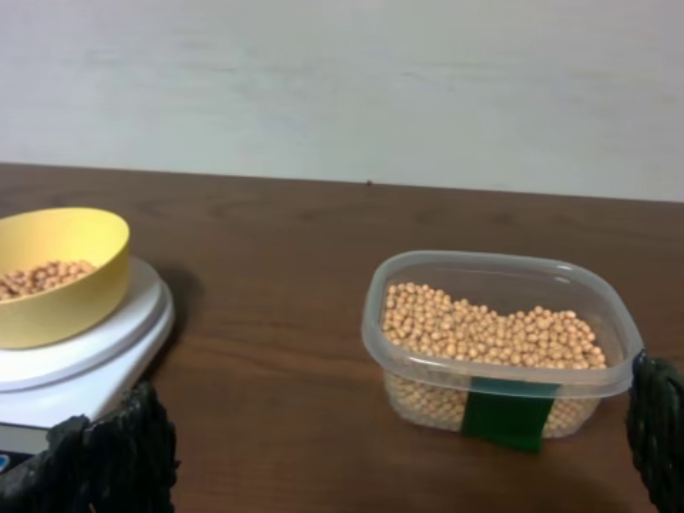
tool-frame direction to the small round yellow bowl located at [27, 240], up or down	Down.
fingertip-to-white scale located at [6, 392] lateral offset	228mm to the left.
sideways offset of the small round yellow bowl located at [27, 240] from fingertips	265mm to the left.
